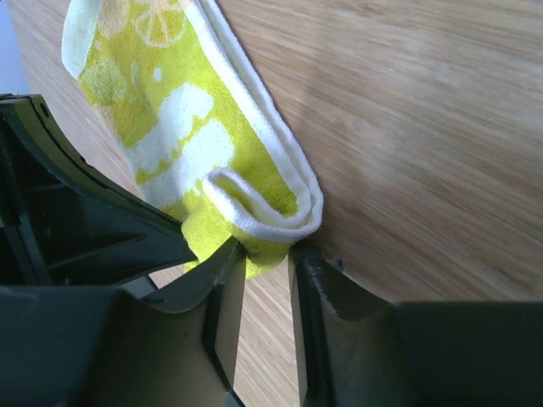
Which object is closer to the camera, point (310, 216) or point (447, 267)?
point (447, 267)

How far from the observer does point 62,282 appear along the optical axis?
0.540ft

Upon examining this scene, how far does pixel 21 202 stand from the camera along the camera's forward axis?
0.465 ft

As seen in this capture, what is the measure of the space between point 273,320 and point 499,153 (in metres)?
0.14

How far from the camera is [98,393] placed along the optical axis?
0.03 meters

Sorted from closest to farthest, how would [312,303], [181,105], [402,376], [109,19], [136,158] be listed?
[402,376]
[312,303]
[181,105]
[109,19]
[136,158]

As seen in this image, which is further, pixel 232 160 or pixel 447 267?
pixel 232 160

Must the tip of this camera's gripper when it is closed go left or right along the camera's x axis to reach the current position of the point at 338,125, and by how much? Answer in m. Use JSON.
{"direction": "right", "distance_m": 0.026}

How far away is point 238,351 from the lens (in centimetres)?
23.2

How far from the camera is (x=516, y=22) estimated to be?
0.07 meters

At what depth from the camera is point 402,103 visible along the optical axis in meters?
0.10

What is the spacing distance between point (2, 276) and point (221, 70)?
133 millimetres

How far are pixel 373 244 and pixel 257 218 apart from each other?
0.148 ft

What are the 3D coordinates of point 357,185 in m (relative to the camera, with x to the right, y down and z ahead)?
(0.030, -0.006, 0.118)

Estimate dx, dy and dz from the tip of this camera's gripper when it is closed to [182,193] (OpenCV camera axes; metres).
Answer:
(-0.049, -0.023, 0.042)

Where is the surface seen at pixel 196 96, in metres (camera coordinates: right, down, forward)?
(-0.036, -0.050, 0.155)

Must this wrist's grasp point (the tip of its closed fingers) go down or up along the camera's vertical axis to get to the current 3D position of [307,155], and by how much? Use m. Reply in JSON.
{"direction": "up", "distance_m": 0.037}

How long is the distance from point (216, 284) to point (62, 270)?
0.12 metres

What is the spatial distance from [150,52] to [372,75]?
12.4 cm

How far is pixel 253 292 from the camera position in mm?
193

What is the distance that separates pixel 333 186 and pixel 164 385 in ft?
0.30

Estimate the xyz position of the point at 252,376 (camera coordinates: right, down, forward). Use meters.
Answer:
(-0.014, 0.119, 0.227)

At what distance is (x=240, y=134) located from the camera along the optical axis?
0.466 feet

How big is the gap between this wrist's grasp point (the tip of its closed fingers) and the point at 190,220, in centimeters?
5.7

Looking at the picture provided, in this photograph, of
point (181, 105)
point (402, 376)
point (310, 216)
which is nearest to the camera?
point (402, 376)

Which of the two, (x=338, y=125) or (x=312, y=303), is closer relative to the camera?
(x=312, y=303)

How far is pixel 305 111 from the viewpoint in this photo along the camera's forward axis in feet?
0.41
